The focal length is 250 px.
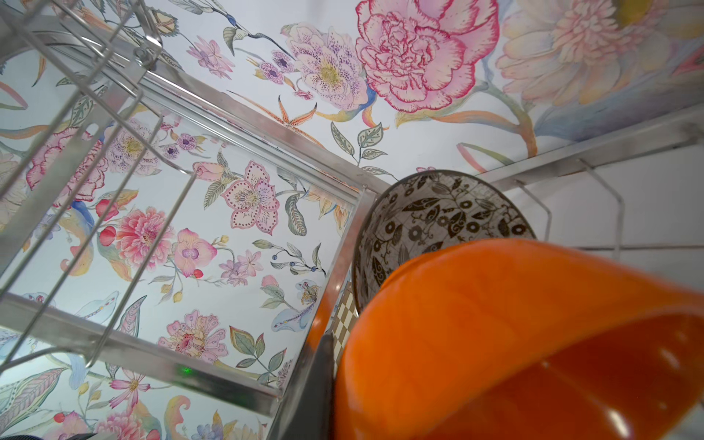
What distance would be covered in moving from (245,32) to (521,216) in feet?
1.175

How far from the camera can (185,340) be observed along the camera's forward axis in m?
0.570

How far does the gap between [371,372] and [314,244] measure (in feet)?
1.997

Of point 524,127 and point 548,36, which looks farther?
point 524,127

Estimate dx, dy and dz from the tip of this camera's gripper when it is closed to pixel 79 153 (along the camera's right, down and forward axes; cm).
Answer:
(-16.4, -8.4, 5.6)

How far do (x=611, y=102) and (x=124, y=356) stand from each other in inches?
15.01

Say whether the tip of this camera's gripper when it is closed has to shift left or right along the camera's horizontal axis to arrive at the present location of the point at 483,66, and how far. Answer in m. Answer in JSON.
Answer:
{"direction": "right", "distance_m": 0.124}

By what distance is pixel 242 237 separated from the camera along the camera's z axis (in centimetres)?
61.9

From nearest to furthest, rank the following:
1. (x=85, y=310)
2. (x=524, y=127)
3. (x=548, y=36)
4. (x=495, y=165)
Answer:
(x=548, y=36)
(x=524, y=127)
(x=495, y=165)
(x=85, y=310)

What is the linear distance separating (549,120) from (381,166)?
0.896ft

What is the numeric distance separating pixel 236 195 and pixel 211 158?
10.3 cm

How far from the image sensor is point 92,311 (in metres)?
0.530

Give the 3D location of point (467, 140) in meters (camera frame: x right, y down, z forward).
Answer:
(0.153, -0.082, 0.304)

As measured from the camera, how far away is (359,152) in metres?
0.465

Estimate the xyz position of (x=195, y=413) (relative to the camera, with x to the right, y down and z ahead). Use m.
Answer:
(-0.340, 0.432, 0.562)

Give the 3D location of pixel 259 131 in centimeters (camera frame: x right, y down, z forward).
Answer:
(-6.3, -5.5, 18.3)

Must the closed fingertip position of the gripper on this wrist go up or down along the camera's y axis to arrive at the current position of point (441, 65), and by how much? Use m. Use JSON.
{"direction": "up", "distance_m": 0.182}

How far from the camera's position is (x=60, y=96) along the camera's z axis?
0.550 meters

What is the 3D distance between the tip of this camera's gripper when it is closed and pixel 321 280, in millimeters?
581

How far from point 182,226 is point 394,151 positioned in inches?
20.43

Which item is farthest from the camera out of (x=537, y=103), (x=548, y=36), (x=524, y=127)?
(x=524, y=127)

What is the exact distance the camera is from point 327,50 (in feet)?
0.933

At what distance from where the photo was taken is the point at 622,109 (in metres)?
0.192

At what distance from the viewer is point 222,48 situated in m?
0.362

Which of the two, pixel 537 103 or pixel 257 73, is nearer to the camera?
pixel 537 103

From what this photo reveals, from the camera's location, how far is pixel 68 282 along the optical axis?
0.523m

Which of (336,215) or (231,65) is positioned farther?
(336,215)
